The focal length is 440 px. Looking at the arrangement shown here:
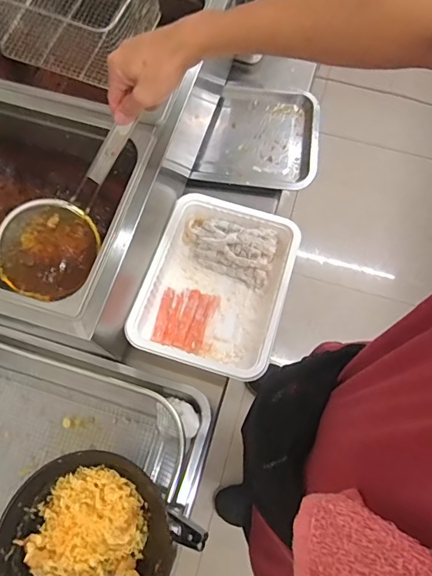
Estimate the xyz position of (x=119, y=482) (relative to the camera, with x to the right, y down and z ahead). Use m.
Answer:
(-0.107, 0.215, 0.492)

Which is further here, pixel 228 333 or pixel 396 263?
pixel 396 263

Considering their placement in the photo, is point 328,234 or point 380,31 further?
point 328,234

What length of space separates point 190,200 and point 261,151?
0.181 m

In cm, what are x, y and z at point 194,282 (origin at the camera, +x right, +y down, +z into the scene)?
(-3.3, -0.8, 69.2)

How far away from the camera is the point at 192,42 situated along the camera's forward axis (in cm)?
42.2

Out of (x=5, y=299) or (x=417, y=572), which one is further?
(x=5, y=299)

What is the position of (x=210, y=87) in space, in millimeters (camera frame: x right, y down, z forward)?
(-10, -364, 806)

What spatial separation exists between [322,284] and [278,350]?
0.993 feet

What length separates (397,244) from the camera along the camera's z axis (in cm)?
163.0

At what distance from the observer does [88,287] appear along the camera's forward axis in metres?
0.520

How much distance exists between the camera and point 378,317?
62.13 inches

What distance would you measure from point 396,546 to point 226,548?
115.9 centimetres

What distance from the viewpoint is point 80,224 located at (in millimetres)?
612

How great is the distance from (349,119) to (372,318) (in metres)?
0.740

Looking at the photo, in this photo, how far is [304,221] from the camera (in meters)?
1.697

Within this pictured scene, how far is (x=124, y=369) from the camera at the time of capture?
0.619m

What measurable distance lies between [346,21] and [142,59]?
7.87 inches

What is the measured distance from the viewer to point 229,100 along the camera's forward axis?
2.659 ft

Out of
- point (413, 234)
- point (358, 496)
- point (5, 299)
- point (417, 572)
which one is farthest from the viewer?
point (413, 234)

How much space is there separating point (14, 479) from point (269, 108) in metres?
0.715

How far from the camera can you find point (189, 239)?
2.307 feet

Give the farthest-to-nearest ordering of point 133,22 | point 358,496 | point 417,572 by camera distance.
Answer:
point 133,22 > point 358,496 > point 417,572
